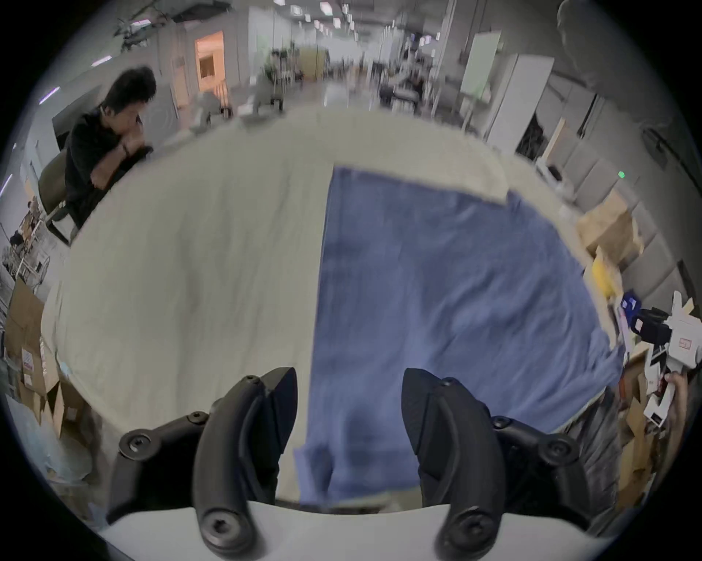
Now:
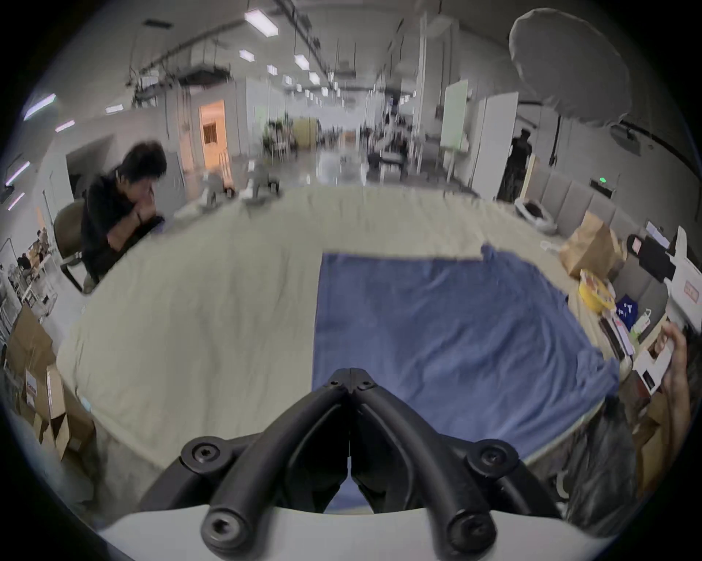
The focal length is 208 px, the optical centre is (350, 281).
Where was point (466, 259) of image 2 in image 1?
[492, 201]
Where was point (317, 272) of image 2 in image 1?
[326, 188]
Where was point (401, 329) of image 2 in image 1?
[427, 263]
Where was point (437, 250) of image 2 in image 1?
[462, 181]
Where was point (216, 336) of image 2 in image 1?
[197, 264]
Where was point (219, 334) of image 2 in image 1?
[201, 261]
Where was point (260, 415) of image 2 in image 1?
[248, 365]
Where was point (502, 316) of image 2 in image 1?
[529, 269]
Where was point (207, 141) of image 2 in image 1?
[204, 75]
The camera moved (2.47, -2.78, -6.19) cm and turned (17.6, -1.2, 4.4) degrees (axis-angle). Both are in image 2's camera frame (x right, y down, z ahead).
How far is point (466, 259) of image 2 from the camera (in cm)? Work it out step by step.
Match in image 1: (492, 201)
Lens distortion: too large to triangulate
Estimated depth: about 46.0 cm
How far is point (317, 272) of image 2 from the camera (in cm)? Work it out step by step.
Match in image 1: (326, 188)
Lens distortion: too large to triangulate
Estimated depth: about 39.5 cm
